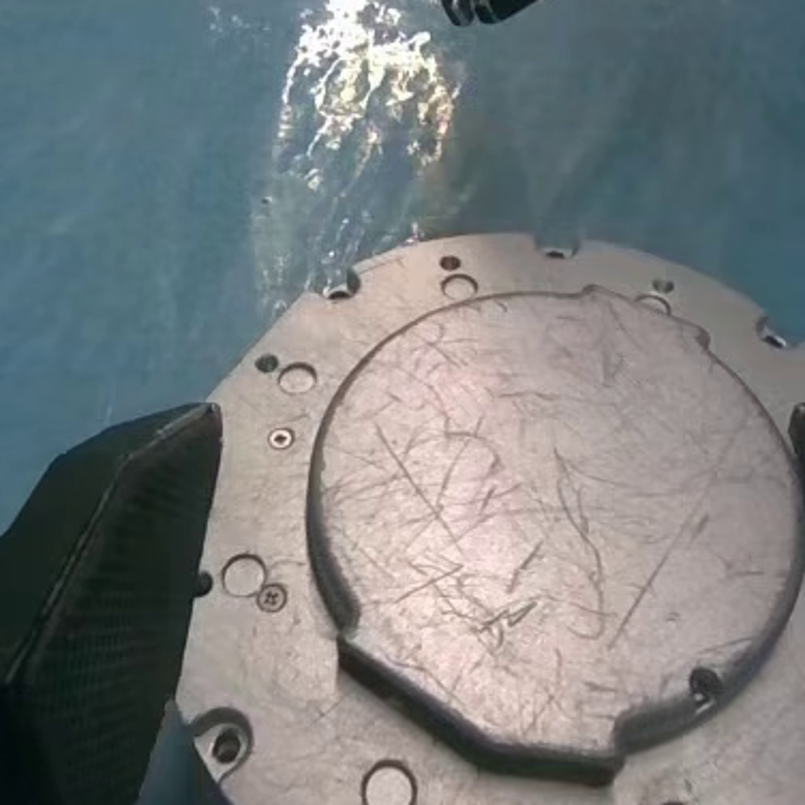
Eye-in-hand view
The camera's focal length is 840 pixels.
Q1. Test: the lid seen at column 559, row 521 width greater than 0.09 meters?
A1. no

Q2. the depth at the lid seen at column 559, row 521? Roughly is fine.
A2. 4 inches

